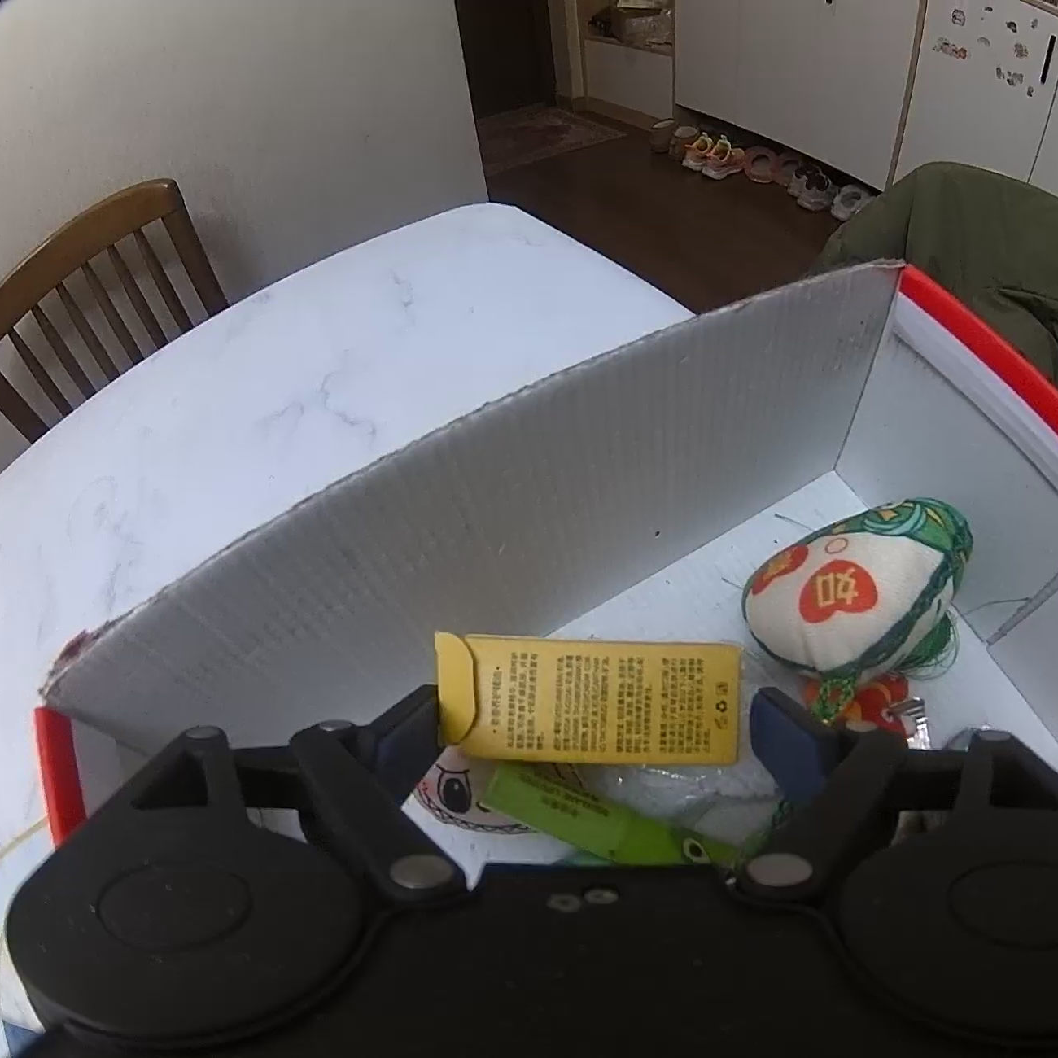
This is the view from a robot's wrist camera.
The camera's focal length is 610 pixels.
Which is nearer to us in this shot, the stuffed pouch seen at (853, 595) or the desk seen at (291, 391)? stuffed pouch
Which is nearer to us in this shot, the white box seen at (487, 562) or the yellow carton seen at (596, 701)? yellow carton
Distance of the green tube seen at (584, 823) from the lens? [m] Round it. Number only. 0.15
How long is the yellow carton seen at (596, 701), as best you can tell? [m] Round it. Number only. 0.07
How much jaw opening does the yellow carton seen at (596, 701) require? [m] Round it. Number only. 0.03
